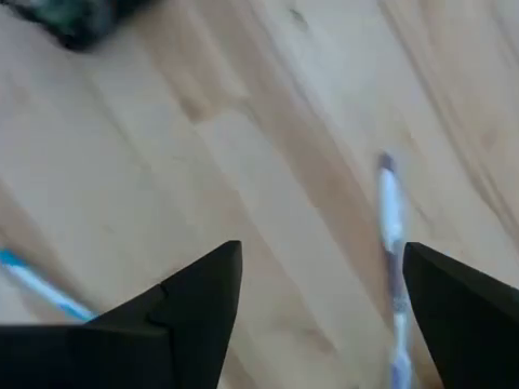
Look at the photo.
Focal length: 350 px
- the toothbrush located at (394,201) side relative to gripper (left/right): Right.
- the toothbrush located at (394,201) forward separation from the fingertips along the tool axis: 5.6 in.
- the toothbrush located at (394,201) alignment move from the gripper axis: 2.6 in to the right and 1.5 in down.
